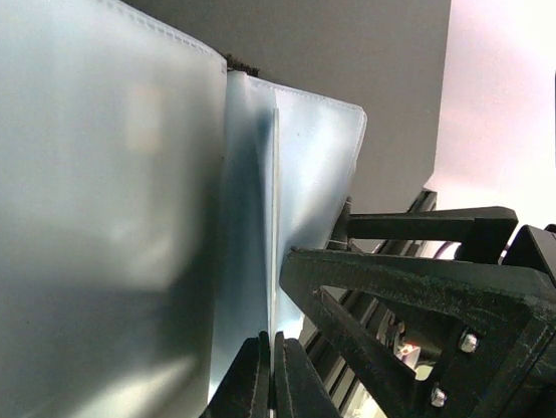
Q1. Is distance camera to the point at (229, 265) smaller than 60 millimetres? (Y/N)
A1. N.

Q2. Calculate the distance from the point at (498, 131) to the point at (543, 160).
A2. That's roughly 73 millimetres.

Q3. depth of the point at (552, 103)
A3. Maybe 540 millimetres.

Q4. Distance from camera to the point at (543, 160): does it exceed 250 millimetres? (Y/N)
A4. Y.

